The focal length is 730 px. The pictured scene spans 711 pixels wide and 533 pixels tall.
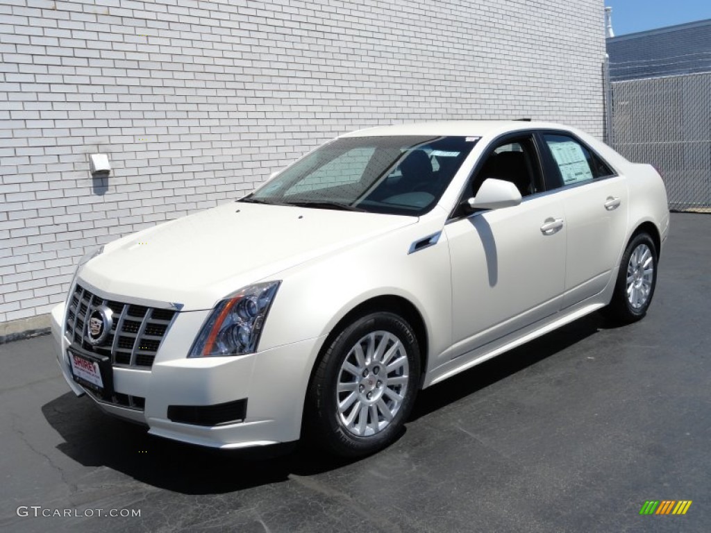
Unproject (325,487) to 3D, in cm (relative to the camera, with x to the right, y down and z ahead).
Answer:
(-14, 105, 346)

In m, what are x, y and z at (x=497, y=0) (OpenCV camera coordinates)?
(2.25, -4.21, 11.54)

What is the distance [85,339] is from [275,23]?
552cm

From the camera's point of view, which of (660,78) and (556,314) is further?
(660,78)

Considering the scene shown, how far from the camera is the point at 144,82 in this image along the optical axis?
711cm

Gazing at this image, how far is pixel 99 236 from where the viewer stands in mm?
6832

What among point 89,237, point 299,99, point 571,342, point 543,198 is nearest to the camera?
point 543,198

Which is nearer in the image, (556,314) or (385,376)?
(385,376)

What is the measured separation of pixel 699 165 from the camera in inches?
527

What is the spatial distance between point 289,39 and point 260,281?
567 centimetres

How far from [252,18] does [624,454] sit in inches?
243

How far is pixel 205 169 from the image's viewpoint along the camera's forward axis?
25.1 feet

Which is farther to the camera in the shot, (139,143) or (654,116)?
(654,116)

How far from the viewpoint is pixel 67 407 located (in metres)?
4.67

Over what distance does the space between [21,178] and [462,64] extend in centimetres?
683

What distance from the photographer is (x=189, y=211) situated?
24.8 ft

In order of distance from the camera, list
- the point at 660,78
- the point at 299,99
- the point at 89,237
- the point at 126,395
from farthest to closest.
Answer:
the point at 660,78 → the point at 299,99 → the point at 89,237 → the point at 126,395

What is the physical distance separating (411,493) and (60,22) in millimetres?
5315

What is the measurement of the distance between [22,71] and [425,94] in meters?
5.56

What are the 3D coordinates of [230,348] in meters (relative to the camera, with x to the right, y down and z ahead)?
(-0.55, 0.36, 3.24)

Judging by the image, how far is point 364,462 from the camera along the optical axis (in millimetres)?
3713

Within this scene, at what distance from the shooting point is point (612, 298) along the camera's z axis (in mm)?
5754

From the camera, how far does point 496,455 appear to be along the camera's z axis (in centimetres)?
375
